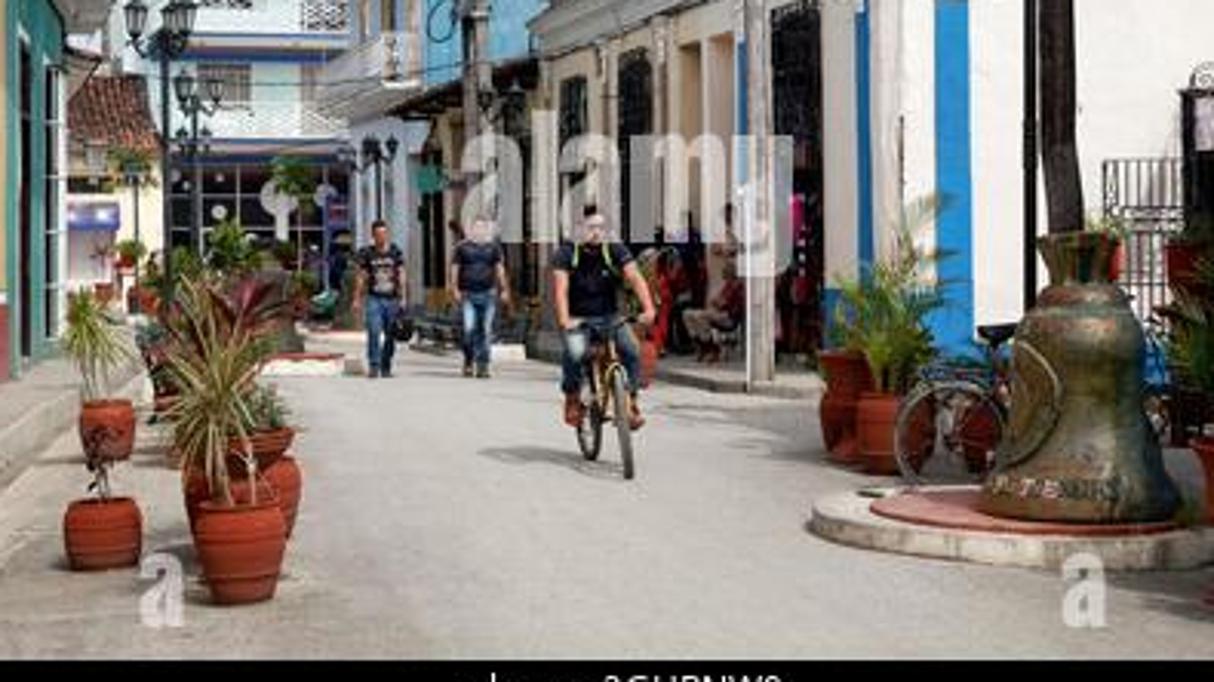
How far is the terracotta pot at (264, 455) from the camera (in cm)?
918.0
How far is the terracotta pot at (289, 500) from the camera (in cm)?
944.5
